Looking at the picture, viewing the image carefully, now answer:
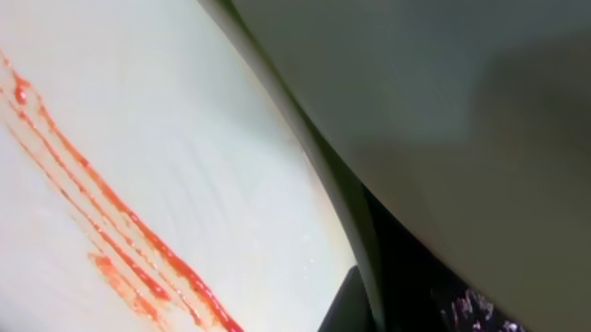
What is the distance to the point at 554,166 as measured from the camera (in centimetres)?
7.0

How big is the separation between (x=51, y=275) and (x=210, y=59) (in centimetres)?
9.9

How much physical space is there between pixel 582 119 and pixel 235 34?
56 mm

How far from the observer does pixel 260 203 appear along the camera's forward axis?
10.3cm

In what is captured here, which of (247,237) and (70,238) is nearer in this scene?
(247,237)

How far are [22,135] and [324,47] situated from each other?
8.5cm

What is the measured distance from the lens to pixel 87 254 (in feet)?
0.47

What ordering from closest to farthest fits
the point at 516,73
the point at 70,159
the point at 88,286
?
the point at 516,73 < the point at 70,159 < the point at 88,286

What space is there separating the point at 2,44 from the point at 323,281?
84mm

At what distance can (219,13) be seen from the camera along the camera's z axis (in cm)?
8.3

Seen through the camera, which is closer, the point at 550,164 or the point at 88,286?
the point at 550,164

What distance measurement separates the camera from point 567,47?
61 mm

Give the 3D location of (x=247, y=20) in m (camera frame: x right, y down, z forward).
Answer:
(-0.007, -0.023, 0.081)

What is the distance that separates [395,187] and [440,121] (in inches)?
0.56

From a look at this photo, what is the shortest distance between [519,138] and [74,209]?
0.356ft

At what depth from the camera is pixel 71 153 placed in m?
0.12

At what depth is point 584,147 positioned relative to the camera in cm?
6.7

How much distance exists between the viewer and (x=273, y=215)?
0.10 meters

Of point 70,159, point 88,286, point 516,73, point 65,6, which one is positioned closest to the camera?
point 516,73

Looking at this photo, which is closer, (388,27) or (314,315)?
(388,27)

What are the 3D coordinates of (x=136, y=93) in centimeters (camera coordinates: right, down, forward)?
(-3.1, -1.4, 10.3)

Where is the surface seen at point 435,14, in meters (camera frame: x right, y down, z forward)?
(0.020, -0.021, 0.067)

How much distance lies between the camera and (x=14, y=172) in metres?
0.14
